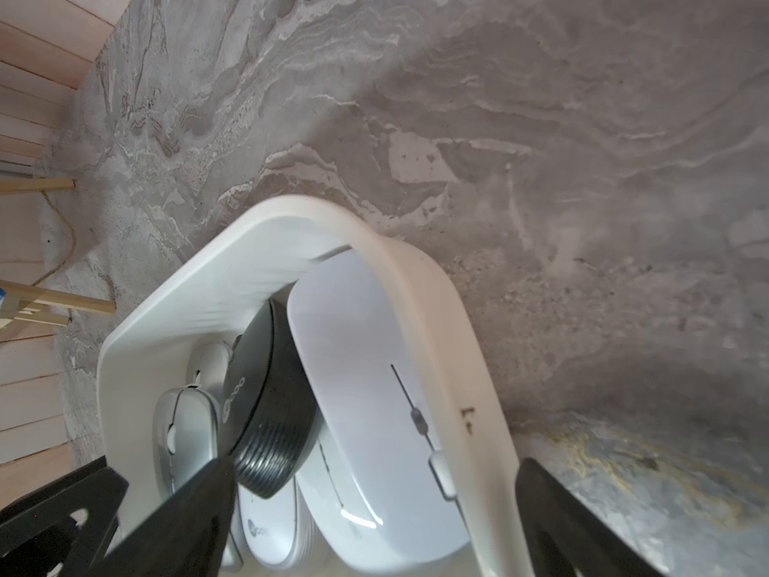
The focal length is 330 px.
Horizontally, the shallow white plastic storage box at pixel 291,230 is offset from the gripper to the left.
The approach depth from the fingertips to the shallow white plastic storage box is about 46 mm.
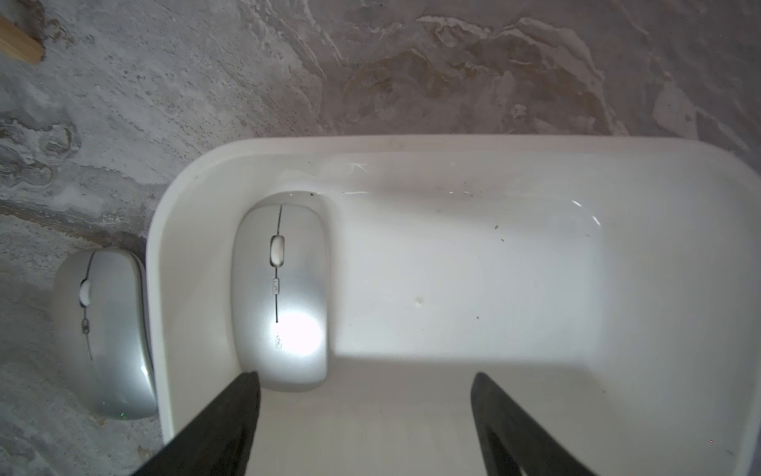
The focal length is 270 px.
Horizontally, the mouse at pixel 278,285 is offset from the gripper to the left.
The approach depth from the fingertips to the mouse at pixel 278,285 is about 59 mm.
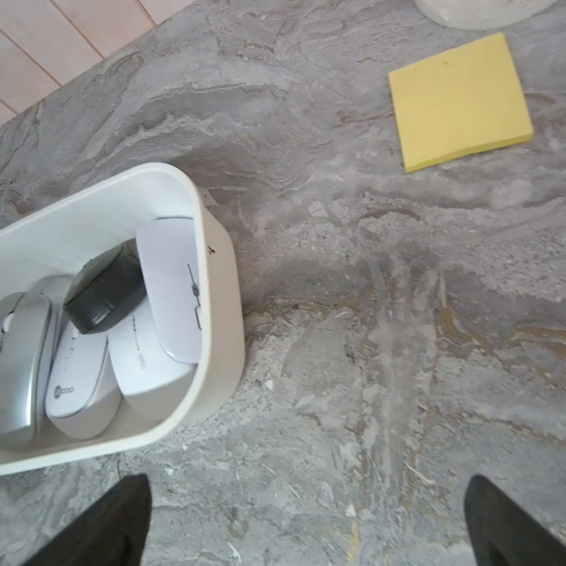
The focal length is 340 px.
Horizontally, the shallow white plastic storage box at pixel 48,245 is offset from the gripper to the left.
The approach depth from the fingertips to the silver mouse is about 153 mm.
